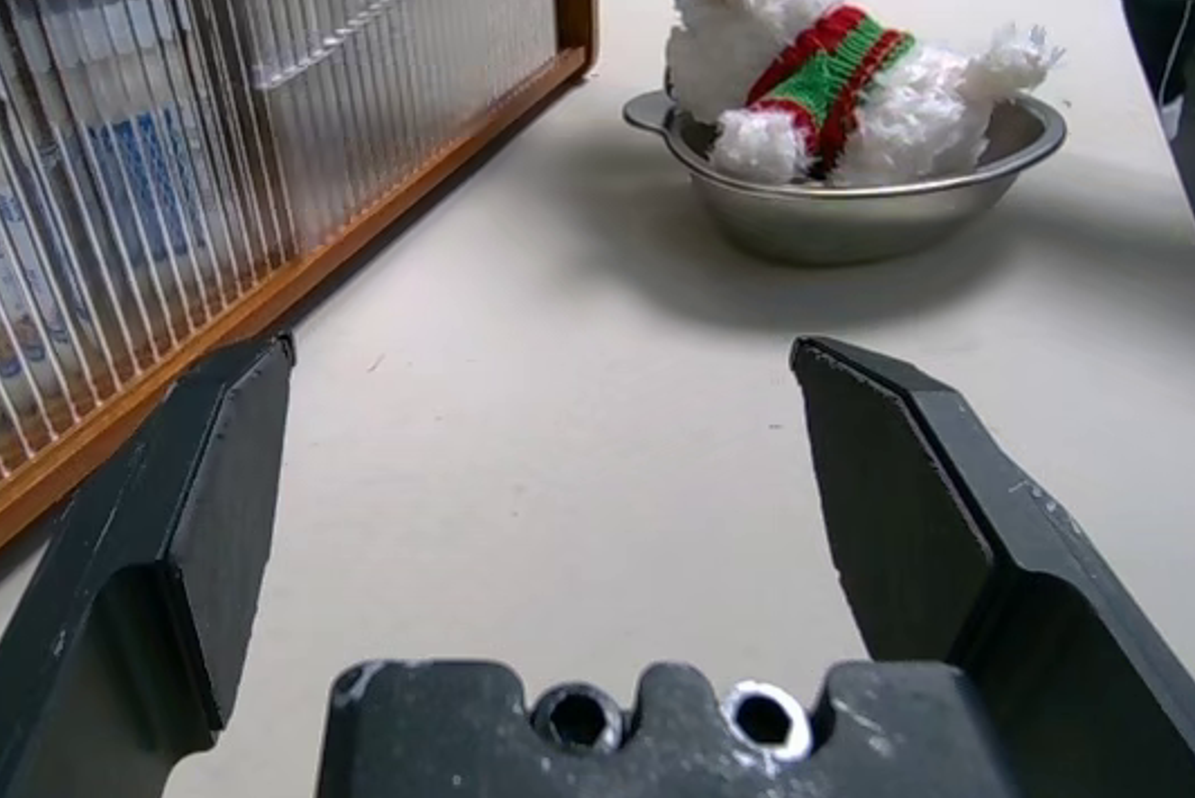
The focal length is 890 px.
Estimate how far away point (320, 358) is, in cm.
29.5
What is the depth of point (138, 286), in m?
0.251
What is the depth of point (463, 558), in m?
0.221
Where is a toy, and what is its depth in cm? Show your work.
Position in the image: (814, 93)
Opposite edges: (667, 53), (1027, 89)
Size in pixels = sqrt((1027 - 667)^2 + (89 - 53)^2) = 362 px
True size: about 12.8 cm
Depth = focal length * true size / size in pixels = 890 * 12.8 / 362 = 31.5 cm
